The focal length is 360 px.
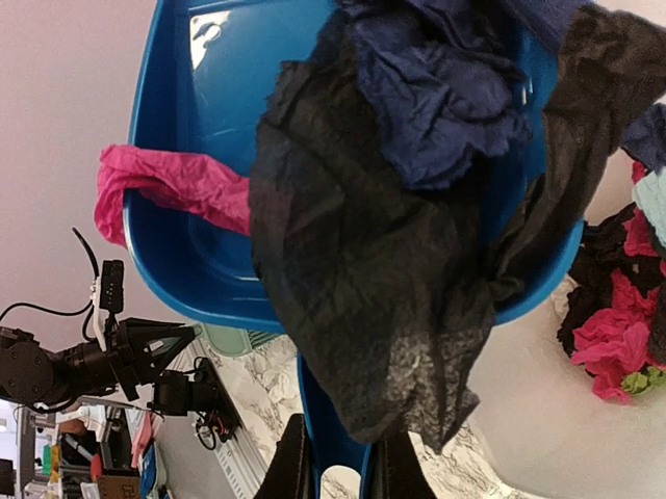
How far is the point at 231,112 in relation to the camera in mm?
123

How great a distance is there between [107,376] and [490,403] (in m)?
0.412

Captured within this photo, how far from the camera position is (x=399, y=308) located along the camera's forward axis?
0.065 meters

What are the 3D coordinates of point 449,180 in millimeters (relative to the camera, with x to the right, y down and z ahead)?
(25, -14, 69)

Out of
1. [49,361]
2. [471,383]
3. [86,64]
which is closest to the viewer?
[49,361]

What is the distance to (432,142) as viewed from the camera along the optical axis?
0.229 ft

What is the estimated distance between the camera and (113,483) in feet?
6.748

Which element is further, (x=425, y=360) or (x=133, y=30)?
(x=133, y=30)

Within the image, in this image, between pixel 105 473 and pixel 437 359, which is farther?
pixel 105 473

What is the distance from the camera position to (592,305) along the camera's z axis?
0.230m

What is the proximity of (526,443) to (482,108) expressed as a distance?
357 mm

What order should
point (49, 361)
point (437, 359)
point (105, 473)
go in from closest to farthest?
point (437, 359)
point (49, 361)
point (105, 473)

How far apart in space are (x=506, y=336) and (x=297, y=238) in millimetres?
353

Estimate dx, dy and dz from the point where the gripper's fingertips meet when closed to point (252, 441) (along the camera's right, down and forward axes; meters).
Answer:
(-0.129, 0.292, 0.472)

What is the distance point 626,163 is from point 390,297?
1.311 ft

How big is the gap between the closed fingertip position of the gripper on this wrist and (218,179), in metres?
0.078

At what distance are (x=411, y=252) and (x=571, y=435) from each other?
0.343 meters

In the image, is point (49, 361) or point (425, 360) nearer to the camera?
point (425, 360)

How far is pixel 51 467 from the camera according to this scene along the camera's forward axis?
85.23 inches

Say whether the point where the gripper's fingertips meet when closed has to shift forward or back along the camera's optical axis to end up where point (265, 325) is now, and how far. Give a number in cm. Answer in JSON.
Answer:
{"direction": "back", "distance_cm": 1.7}

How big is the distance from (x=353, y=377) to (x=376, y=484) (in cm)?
2.4

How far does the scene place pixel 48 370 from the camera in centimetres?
25.2

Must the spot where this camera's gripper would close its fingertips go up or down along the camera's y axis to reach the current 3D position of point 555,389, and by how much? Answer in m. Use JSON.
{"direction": "down", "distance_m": 0.089}

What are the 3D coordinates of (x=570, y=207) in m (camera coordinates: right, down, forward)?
(0.051, -0.008, 0.062)

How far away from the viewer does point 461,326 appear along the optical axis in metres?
0.064

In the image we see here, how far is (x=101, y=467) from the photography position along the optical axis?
232.0 cm

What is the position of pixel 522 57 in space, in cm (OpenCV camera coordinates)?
(5.7, -5.5, 8.3)
